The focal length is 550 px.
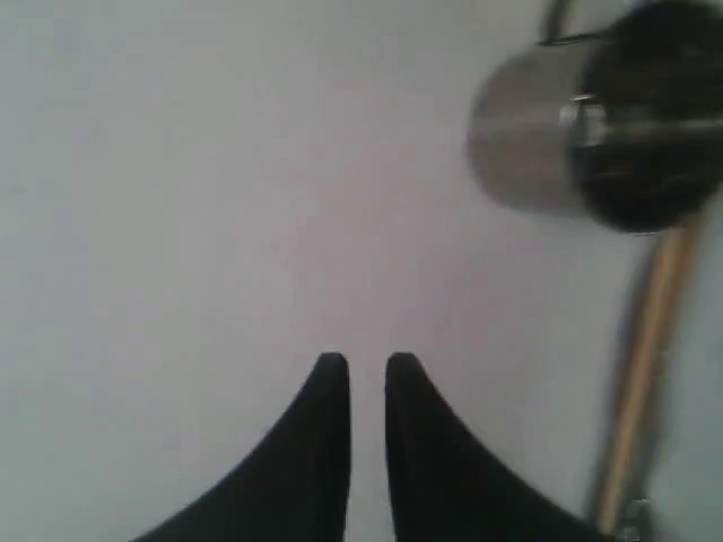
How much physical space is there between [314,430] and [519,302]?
230 millimetres

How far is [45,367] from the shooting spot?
224mm

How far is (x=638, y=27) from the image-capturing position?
0.21 metres

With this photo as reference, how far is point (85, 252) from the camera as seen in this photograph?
22.6 centimetres

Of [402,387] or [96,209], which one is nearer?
[402,387]

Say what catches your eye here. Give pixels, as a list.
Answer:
- mug (565,124)

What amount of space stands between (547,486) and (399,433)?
0.851 feet

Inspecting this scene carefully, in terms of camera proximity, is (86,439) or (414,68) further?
(414,68)

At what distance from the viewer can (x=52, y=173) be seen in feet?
0.72

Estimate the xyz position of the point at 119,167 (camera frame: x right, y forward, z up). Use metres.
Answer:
(-0.098, 0.228, 0.032)

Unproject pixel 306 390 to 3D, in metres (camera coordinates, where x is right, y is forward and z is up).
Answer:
(-0.009, 0.098, -0.025)

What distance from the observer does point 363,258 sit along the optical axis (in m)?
0.27

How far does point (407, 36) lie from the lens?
10.27 inches

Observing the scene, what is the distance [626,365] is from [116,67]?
301mm

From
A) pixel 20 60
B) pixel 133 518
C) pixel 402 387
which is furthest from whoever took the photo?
pixel 133 518

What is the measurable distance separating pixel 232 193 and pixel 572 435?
22.9 cm

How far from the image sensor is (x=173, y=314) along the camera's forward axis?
0.784 feet

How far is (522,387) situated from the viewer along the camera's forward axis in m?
0.30
